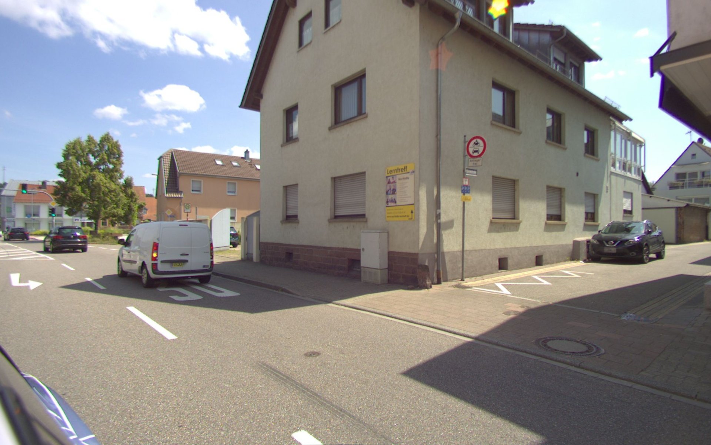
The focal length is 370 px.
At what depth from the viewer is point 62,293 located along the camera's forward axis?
8.64 m

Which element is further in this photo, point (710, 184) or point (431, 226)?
point (710, 184)

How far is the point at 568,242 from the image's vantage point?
571 inches

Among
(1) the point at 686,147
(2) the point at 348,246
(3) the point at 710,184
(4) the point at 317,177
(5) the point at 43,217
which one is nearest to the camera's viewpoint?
(2) the point at 348,246

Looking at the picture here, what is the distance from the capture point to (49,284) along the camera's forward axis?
10.3 m

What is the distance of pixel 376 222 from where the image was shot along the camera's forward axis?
10162 millimetres

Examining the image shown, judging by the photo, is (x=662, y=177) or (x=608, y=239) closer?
(x=608, y=239)

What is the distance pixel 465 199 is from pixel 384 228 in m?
2.23

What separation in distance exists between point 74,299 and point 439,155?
8944 millimetres

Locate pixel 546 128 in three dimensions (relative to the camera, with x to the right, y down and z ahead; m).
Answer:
(7.12, -3.27, 13.44)

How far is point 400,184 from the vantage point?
9488mm

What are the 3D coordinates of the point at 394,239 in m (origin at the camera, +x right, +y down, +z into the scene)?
(1.15, 0.46, 9.61)

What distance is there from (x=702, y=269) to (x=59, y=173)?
158 feet

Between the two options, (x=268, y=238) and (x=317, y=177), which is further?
(x=268, y=238)

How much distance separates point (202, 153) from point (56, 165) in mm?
13799

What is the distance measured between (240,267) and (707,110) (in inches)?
547

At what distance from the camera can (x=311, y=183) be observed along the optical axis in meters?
12.8

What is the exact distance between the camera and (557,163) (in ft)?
45.7

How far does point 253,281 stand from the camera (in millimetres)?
10897

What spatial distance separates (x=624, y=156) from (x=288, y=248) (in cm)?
1792

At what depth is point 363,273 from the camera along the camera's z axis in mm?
10381

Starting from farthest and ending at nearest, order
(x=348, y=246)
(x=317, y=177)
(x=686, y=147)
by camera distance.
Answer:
(x=686, y=147) → (x=317, y=177) → (x=348, y=246)

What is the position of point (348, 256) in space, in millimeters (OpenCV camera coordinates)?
(-42, 1017, 11048)
